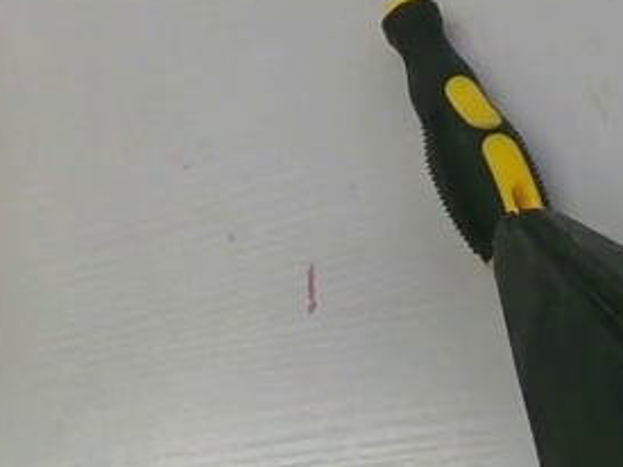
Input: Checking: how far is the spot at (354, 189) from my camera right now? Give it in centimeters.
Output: 33 centimeters
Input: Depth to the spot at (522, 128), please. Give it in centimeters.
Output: 32 centimeters
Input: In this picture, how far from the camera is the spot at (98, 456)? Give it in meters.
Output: 0.32 meters
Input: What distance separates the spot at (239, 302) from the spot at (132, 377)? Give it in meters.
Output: 0.04 meters
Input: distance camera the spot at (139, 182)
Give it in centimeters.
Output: 35 centimeters
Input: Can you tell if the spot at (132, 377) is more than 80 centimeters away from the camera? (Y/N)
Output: N
